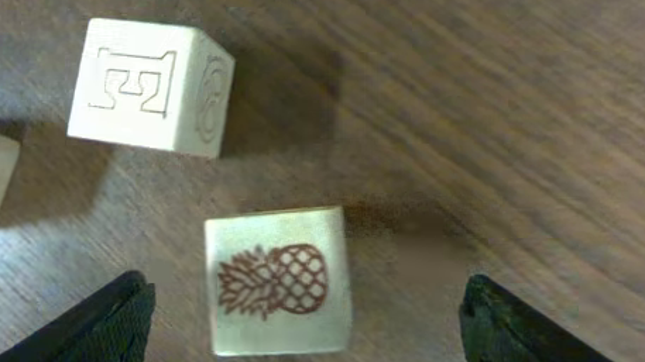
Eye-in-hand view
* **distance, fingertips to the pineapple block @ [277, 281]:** 0.3 inches.
